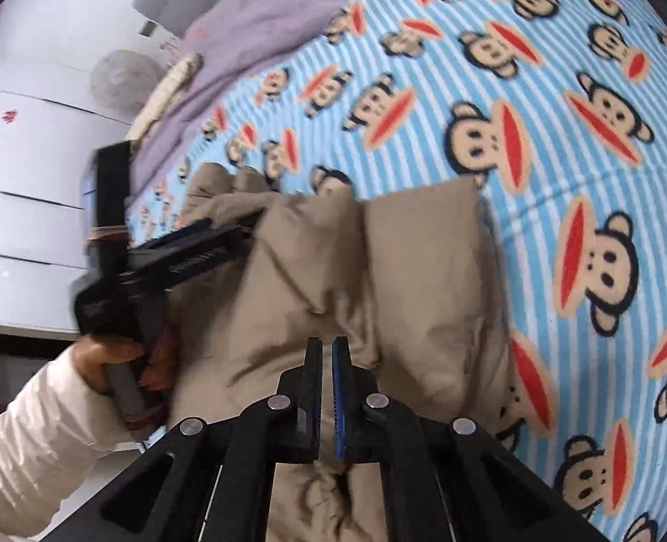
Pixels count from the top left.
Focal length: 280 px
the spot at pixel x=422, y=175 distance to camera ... 7.7 inches.
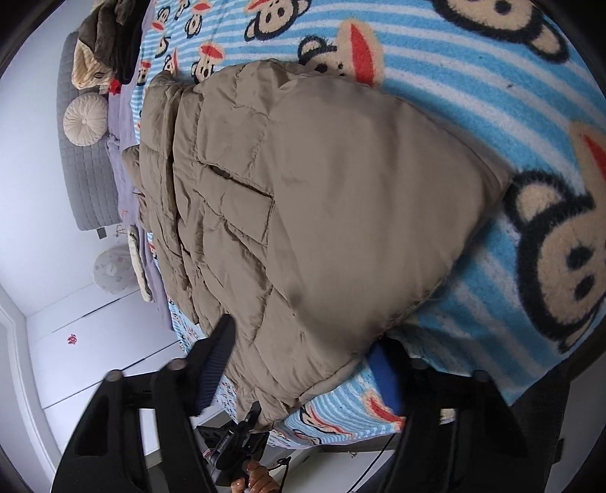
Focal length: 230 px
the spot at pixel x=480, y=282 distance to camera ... 2.6 inches.
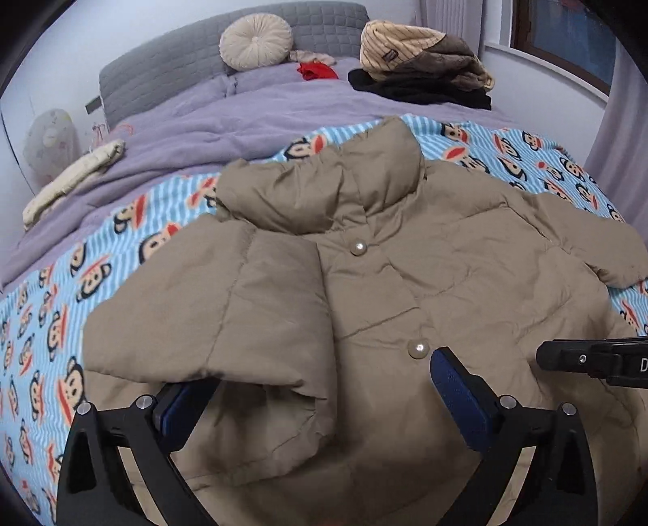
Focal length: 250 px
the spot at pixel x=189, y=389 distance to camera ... 3.0 inches.
